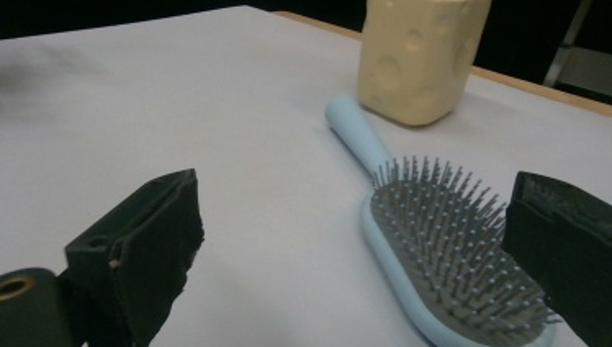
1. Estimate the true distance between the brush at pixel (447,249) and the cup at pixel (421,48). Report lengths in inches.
6.6in
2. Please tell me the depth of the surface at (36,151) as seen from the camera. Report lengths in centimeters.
27.2cm
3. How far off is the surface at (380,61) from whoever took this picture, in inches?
12.0in
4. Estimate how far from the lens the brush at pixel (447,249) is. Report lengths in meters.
0.175m
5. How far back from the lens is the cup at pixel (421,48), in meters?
0.273m
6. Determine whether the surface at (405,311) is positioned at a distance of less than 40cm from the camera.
yes
